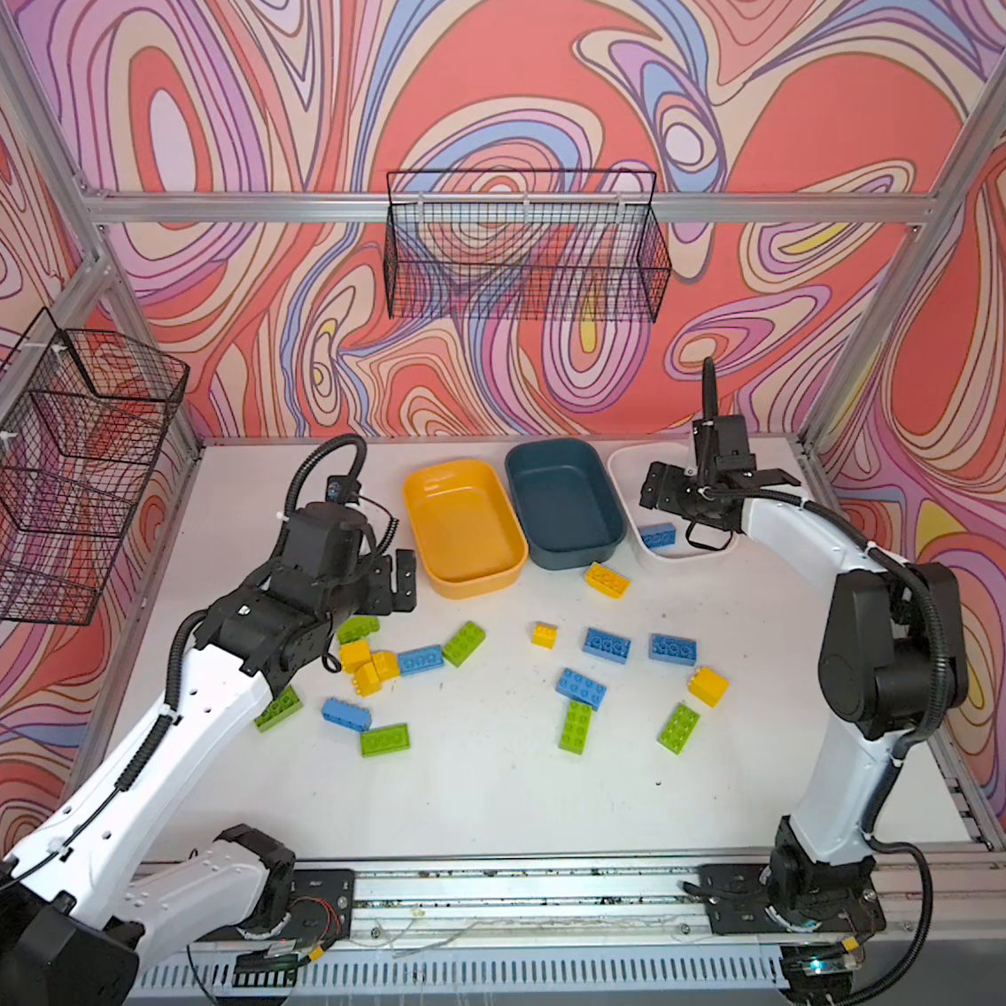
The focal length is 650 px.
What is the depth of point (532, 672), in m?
0.94
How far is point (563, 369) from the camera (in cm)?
118.1
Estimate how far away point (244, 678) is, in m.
0.48
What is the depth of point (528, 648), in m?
0.97
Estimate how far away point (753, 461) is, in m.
0.79
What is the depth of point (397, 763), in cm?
87.1
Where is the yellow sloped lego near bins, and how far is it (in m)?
(604, 579), 1.025 m
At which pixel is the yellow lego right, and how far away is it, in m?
(707, 685), 0.909 m
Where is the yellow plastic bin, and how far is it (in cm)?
(471, 535), 110.1 cm
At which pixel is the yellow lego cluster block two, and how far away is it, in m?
(383, 667), 0.918 m
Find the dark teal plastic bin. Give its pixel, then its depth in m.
(570, 491), 1.143 m
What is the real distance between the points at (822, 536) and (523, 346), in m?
0.67
